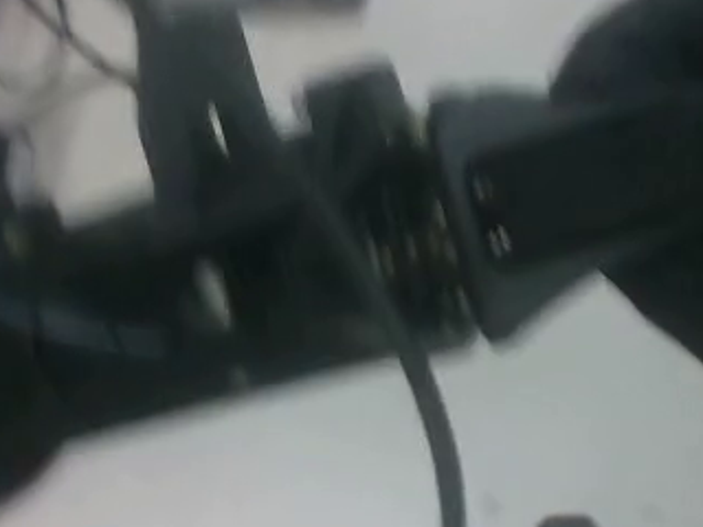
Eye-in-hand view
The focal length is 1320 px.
Prompt: Let me know the depth of the point at column 174, row 319.
Response: 317 mm

Prompt: Say how far the point at column 499, row 55 is from the point at column 614, row 427.
Response: 180 mm

Prompt: how far away is the point at column 510, row 249 from the point at column 701, row 387
Response: 232 mm

Prompt: If you stretched a string from the point at column 304, row 130 straight to the point at column 174, row 319, how long would it be?
Response: 55 mm

Prompt: Does the point at column 510, row 249 sit beyond the 210 mm mark from the camera? (yes/no)
Response: yes

Prompt: Give me the depth of the point at column 701, row 387.
Response: 492 mm

